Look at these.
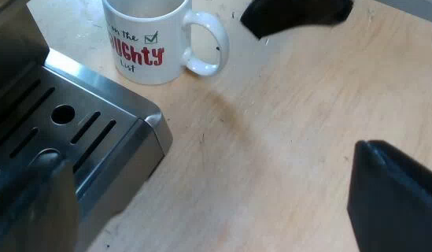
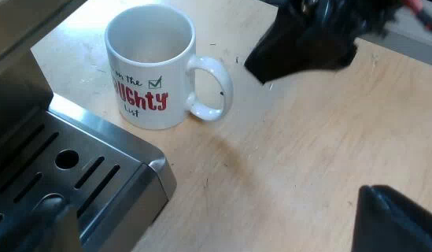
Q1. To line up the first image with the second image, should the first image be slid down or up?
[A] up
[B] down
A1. B

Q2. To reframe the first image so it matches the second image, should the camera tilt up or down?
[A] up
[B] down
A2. A

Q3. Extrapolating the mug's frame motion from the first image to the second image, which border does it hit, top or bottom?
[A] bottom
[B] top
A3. A

